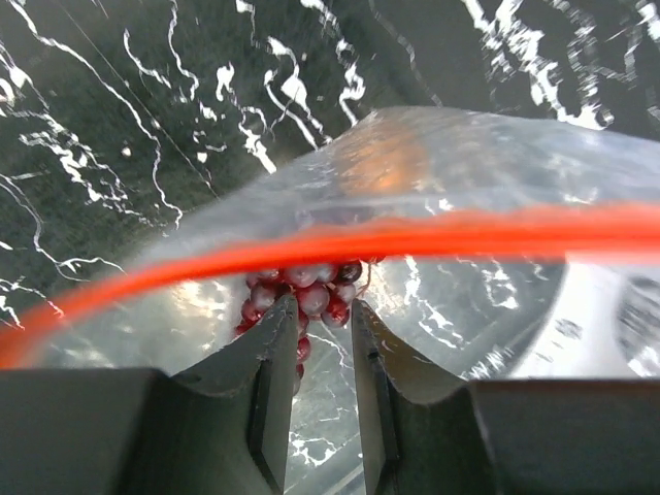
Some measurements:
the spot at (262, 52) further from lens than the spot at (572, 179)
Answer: No
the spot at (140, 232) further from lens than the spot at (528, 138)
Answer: No
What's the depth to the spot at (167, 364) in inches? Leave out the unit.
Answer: 11.9
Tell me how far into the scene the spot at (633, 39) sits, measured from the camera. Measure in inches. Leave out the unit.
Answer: 12.7
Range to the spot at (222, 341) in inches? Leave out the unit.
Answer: 12.1
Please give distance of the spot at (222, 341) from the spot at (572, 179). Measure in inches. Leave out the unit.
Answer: 12.4
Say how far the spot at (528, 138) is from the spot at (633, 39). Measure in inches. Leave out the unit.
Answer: 4.6
